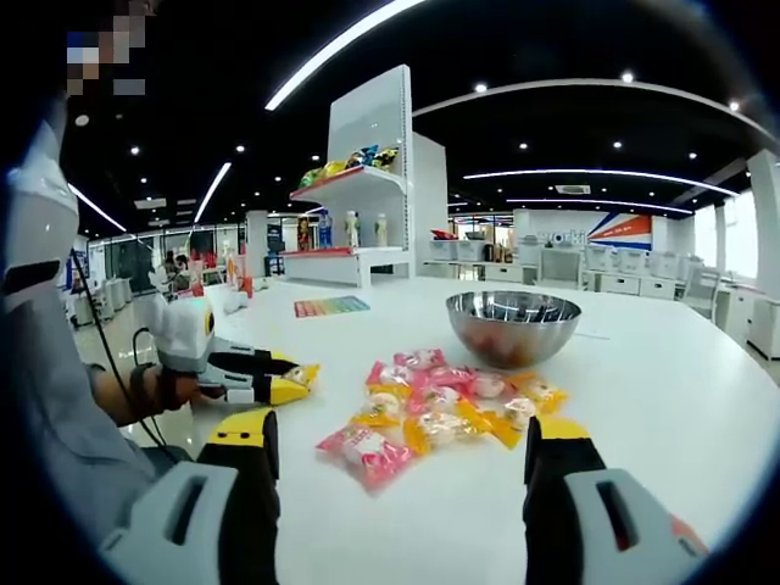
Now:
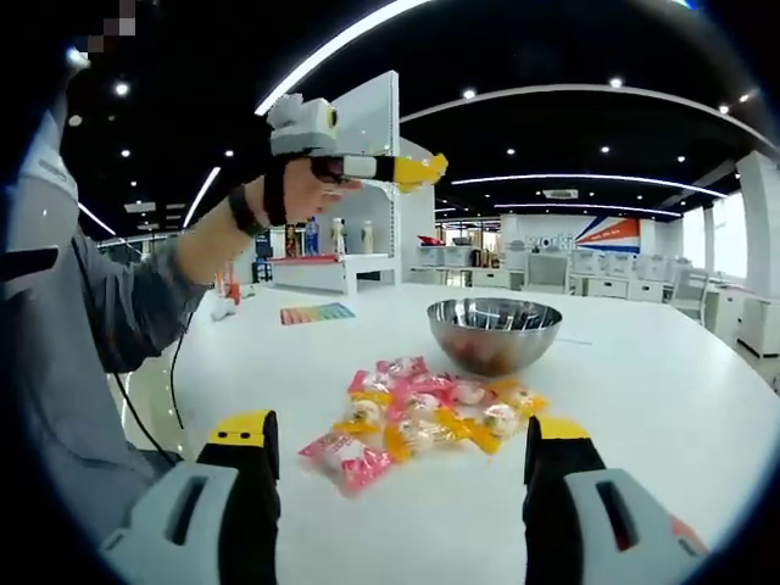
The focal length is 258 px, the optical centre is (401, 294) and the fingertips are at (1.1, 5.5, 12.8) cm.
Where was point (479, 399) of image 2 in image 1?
[499, 392]
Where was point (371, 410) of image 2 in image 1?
[390, 402]
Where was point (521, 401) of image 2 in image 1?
[540, 395]
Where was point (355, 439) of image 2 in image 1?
[374, 432]
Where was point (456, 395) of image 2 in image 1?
[476, 388]
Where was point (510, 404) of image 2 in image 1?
[531, 397]
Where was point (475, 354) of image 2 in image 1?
[495, 346]
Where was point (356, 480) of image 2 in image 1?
[376, 475]
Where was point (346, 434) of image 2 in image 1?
[366, 427]
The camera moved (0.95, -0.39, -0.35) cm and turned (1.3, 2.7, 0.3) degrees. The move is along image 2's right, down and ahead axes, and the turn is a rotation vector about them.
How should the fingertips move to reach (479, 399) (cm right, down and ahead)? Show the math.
Same point in image 1: (499, 392)
Lens distortion: small
With the camera's turn undone = (499, 392) rotated by (-1.3, -2.7, -0.3) degrees = (487, 397)
Shift in x = 487 - 479 = 8 px, too small to triangulate
Estimated depth ≈ 26.9 cm
Right of the camera ≈ 9.0 cm
Down from the camera ≈ 12.1 cm
From the fingertips = (right, down, depth) - fingertips = (9.0, 12.1, 26.9) - (1.1, 5.5, 12.8) = (7.9, 6.6, 14.1) cm
Between the fingers? no
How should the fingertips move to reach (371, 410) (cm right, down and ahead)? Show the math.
Same point in image 1: (390, 402)
Lens distortion: small
With the camera's turn undone = (390, 402) rotated by (-1.3, -2.7, -0.3) degrees = (378, 409)
Shift in x = 378 - 371 = 7 px, too small to triangulate
Estimated depth ≈ 24.4 cm
Right of the camera ≈ -3.1 cm
Down from the camera ≈ 11.9 cm
From the fingertips = (right, down, depth) - fingertips = (-3.1, 11.9, 24.4) - (1.1, 5.5, 12.8) = (-4.2, 6.4, 11.6) cm
Between the fingers? no
